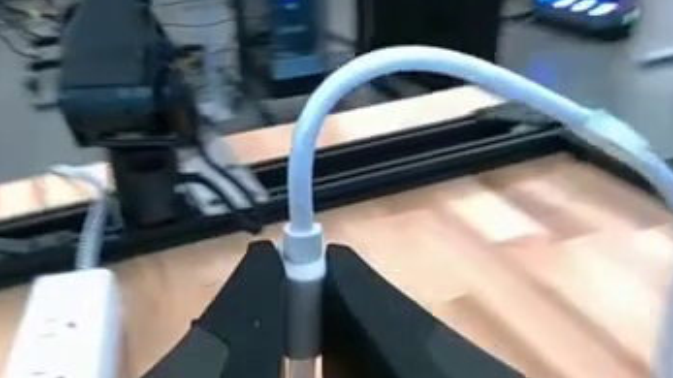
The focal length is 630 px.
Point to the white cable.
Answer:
[495, 76]

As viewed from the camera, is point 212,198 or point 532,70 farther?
point 532,70

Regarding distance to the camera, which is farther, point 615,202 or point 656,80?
point 656,80

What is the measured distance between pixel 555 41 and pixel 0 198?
323.5 centimetres

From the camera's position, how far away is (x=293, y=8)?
2364 millimetres

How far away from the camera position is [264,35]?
2.372 meters

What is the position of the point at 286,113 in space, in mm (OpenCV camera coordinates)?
(-206, -298, 2458)

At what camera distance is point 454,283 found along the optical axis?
1.406ft

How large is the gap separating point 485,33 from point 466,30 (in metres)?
0.111

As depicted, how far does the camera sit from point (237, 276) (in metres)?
0.089

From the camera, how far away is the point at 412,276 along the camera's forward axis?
43.8cm

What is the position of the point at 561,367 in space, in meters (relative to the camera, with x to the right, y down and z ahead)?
(0.118, 0.095, 0.362)

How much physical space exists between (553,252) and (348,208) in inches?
6.05

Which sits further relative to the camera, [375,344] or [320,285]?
[320,285]

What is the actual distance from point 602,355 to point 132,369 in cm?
26.3

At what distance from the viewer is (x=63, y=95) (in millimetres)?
394

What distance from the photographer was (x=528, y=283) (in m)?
0.427

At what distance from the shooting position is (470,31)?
8.272 feet
